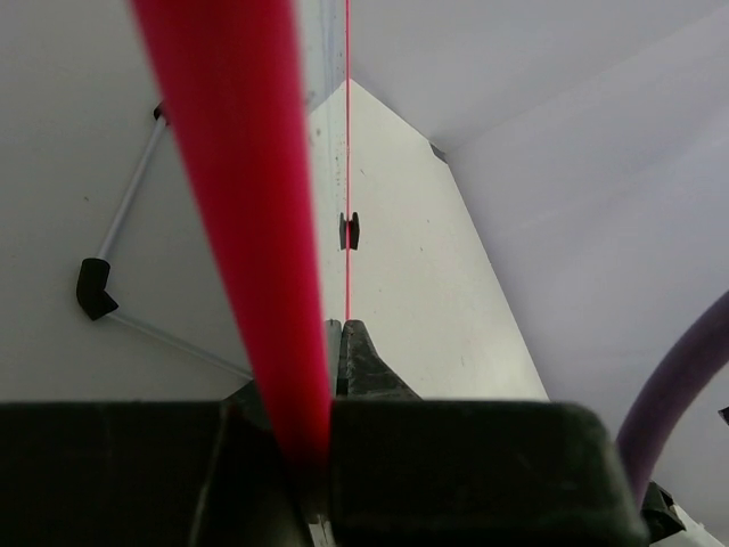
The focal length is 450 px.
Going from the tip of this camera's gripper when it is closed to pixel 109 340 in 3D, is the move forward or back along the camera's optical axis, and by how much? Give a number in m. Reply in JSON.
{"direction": "forward", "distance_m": 0.034}

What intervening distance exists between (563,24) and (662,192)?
443mm

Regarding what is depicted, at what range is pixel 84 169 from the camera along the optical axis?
20.4 cm

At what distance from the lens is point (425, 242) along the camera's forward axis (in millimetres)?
643

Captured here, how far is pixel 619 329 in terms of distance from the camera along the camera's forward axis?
985 millimetres

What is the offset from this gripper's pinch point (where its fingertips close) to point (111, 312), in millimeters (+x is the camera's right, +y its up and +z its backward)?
(-98, 2, -38)

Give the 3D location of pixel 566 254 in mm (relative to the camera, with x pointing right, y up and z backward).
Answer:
(482, 53, -1018)

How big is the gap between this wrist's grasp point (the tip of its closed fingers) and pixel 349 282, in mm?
239

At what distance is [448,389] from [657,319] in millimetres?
717

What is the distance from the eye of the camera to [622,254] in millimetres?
973

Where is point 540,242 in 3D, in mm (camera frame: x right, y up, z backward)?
(430, 83, -1039)

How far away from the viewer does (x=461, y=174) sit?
1107mm

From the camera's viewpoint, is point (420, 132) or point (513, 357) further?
point (420, 132)

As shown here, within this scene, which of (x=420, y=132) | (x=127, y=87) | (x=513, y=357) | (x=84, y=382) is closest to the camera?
(x=84, y=382)

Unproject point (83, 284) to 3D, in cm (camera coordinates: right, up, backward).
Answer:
(-11.0, -0.3, -17.9)

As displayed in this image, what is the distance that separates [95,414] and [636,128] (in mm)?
1150

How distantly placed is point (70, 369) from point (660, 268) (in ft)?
3.570

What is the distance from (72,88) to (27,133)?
0.042 meters

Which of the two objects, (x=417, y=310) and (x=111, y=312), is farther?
(x=417, y=310)

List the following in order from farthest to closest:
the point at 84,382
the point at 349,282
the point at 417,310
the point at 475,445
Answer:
1. the point at 417,310
2. the point at 349,282
3. the point at 84,382
4. the point at 475,445

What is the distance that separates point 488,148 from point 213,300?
0.979m

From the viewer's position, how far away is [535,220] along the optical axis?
1040 millimetres

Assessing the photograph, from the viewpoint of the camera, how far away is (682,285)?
931mm

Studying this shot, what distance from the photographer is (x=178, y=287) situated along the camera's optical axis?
0.225 meters

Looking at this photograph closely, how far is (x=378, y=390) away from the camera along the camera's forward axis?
86 mm

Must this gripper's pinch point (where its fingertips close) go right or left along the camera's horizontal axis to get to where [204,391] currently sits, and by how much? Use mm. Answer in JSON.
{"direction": "left", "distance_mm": 67}

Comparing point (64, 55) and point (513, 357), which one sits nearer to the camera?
point (64, 55)
